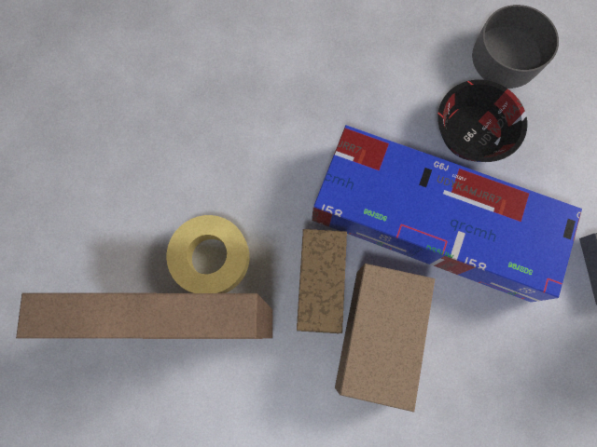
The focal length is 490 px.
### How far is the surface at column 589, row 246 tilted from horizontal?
90°

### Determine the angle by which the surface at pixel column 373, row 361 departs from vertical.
90°

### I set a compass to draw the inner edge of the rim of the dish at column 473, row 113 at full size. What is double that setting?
7cm

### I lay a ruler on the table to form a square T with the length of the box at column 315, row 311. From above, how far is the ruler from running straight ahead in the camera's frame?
86°

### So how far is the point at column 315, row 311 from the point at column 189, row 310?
13cm

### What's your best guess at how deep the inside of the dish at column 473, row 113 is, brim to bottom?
2cm

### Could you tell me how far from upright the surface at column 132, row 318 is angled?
90°

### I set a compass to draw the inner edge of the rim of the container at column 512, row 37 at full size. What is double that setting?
6cm

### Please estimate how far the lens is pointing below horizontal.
77°

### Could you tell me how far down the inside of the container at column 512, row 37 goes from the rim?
3cm

